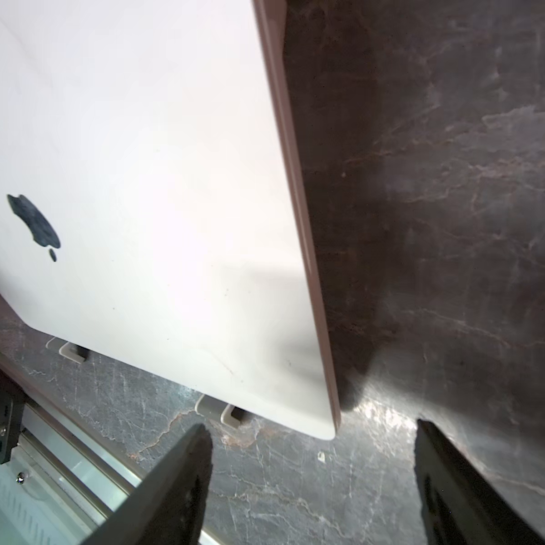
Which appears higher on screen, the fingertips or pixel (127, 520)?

The fingertips

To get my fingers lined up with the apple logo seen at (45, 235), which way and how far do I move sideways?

Left 15.3 cm

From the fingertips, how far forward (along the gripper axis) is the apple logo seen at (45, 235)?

About 10.1 cm

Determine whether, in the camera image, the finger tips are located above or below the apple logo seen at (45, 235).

Below

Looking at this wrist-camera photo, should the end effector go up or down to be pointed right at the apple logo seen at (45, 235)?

Up

